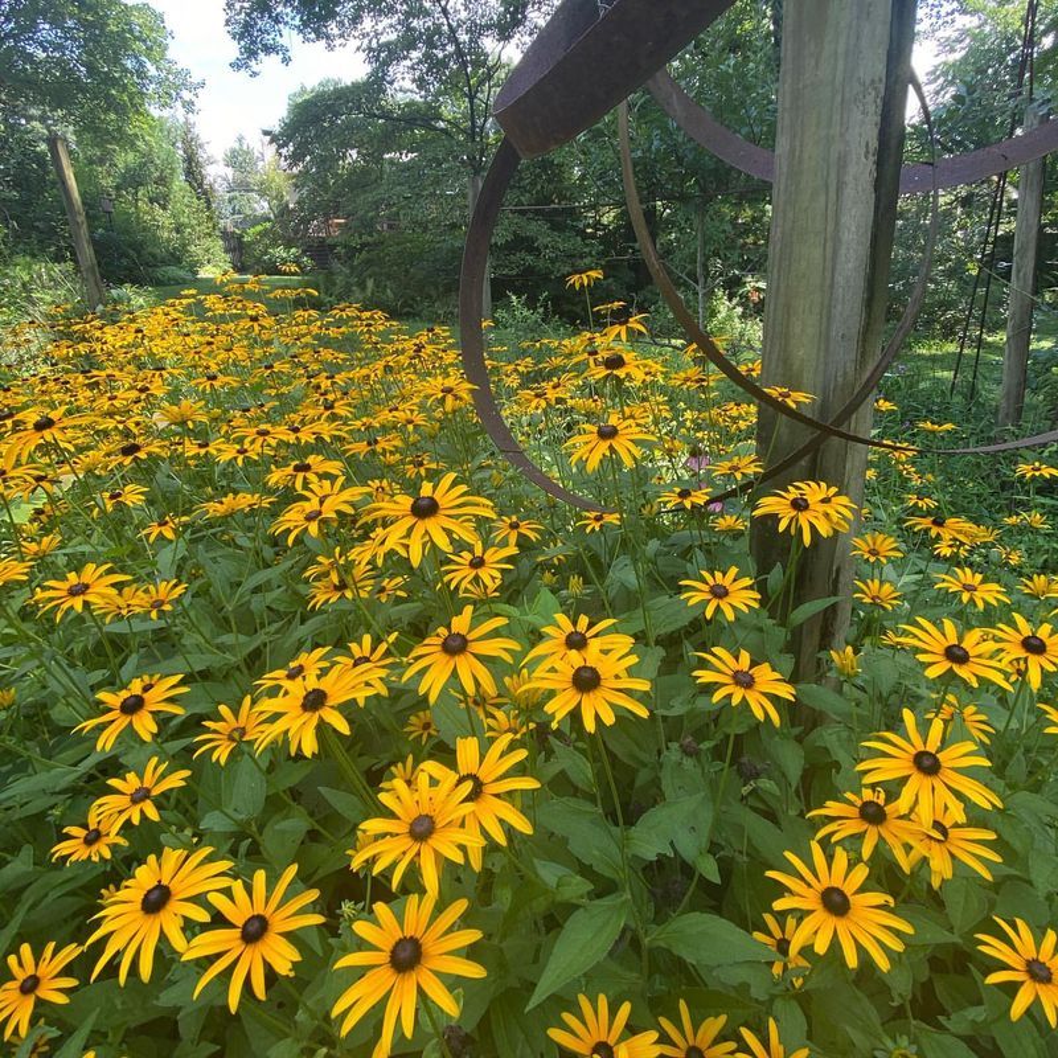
Euclidean the black-eyed susan flower at pixel <405, 966>–the green leaf at pixel <709, 940>:
15.3 centimeters.
distant one of the black-eyed susan flower at pixel <405, 966>, the green leaf at pixel <709, 940>:
The green leaf.
3D distance between the spot at pixel <411, 836> and the spot at pixel <597, 42>:
36.7 centimeters.
the spot at pixel <597, 42> z-depth:
36.0 centimeters.
Euclidean the spot at pixel <821, 205>–the spot at pixel <894, 81>:
8.1 centimeters.
